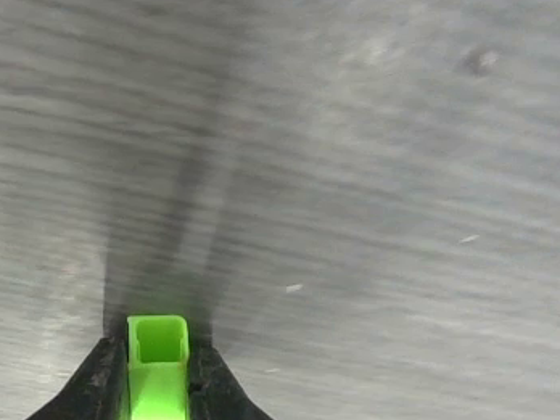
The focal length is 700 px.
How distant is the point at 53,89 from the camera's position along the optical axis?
0.105m

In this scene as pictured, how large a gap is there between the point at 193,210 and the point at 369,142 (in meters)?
0.032

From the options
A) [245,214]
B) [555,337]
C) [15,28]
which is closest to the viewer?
[15,28]

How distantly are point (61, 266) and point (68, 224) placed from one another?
11 mm

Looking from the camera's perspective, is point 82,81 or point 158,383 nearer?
point 82,81

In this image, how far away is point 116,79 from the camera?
4.15 inches

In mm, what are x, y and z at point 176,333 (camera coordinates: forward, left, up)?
(138, 21, -25)

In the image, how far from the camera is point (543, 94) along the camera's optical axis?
0.115 metres

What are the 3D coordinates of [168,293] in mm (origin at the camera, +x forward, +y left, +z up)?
(135, 22, -17)

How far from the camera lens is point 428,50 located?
10.8 cm

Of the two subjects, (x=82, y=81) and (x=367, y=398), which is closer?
(x=82, y=81)

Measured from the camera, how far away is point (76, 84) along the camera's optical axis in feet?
0.345

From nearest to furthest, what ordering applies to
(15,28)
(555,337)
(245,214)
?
1. (15,28)
2. (245,214)
3. (555,337)

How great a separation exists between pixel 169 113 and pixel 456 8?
0.143ft

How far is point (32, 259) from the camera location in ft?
0.416

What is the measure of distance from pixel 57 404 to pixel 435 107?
0.073 meters

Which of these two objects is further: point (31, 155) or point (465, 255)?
point (465, 255)

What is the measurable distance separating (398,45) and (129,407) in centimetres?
8.3

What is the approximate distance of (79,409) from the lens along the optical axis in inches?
3.73

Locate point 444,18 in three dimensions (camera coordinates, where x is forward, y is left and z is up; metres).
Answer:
(0.105, -0.022, 0.027)

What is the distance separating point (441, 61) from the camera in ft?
0.360

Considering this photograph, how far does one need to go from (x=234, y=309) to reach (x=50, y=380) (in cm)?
4.7

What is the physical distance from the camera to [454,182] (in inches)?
4.89
